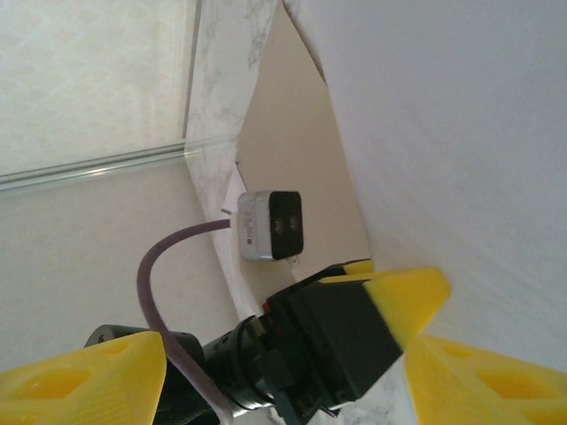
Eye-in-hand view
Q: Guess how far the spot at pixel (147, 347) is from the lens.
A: 8.4 centimeters
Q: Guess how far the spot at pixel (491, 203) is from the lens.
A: 18.8 centimeters
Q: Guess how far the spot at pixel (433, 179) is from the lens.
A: 21.9 centimeters
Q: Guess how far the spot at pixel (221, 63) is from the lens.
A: 50.0 centimeters
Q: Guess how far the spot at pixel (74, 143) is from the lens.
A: 78.1 centimeters
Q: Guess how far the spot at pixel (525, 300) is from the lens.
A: 18.5 centimeters
